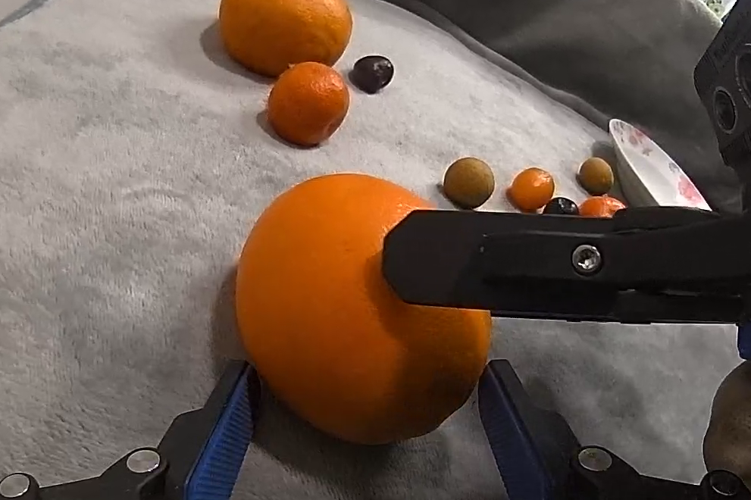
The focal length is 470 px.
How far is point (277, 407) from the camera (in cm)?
12.3
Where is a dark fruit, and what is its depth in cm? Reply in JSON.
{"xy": [373, 73], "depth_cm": 25.9}
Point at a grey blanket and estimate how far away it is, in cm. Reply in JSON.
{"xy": [39, 238], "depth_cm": 11.6}
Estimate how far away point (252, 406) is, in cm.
11.3
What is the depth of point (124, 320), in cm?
11.6
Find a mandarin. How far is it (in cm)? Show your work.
Pixel: (308, 101)
Endpoints: (272, 86), (343, 121)
Size in pixels = sqrt((343 - 272)**2 + (121 - 86)**2) = 79 px
Actual size ~ 3.4 cm
Depth = focal length * actual size / size in pixels = 470 * 3.4 / 79 = 20.2 cm
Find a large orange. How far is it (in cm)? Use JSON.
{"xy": [334, 321], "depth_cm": 10.0}
